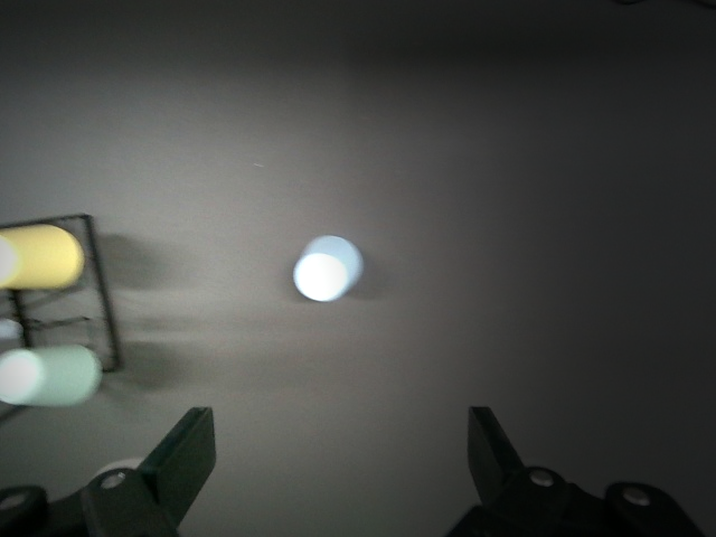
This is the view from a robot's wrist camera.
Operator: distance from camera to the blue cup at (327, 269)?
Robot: roughly 19.3 inches
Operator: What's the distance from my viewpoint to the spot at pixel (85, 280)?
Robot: roughly 23.7 inches
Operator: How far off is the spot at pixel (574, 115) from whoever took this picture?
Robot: roughly 21.1 inches
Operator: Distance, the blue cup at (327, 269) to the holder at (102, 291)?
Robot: roughly 13.6 inches
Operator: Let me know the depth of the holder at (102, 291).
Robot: roughly 23.8 inches
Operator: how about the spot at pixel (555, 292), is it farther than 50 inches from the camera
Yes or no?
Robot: no
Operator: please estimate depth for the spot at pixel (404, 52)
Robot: roughly 20.9 inches
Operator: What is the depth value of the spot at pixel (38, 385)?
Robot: roughly 18.5 inches
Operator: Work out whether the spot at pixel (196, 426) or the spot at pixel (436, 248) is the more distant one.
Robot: the spot at pixel (436, 248)
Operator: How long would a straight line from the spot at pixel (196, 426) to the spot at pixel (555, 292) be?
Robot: roughly 21.3 inches
